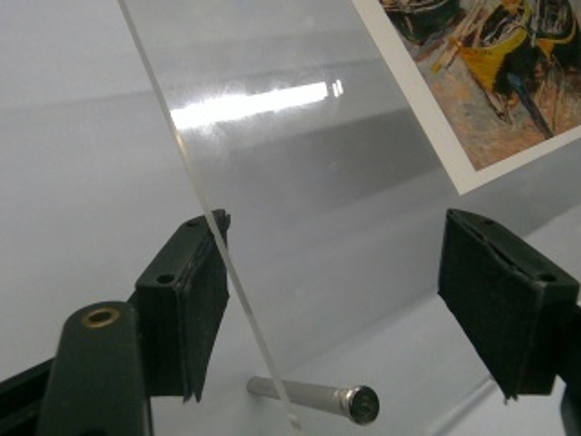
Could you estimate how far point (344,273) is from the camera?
18.4 centimeters
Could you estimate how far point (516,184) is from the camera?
25.6 centimeters
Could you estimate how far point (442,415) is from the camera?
15.1 centimeters
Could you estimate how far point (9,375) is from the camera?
12.9 centimeters
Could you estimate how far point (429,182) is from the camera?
23.8 centimeters
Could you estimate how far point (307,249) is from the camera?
18.7 centimeters
